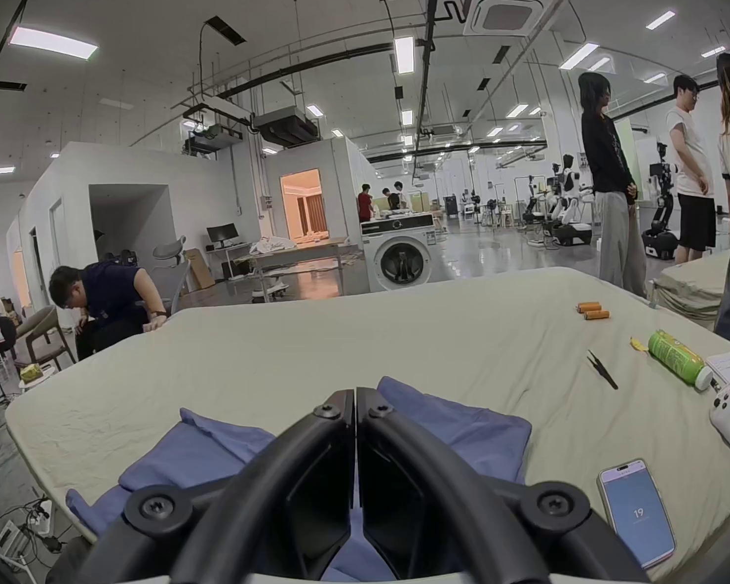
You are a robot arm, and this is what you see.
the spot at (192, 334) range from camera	0.970 metres
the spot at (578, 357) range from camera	0.458 metres
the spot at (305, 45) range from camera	4.597 metres
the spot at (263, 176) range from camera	6.745 metres
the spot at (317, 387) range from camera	0.565 metres
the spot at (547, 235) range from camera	5.147 metres
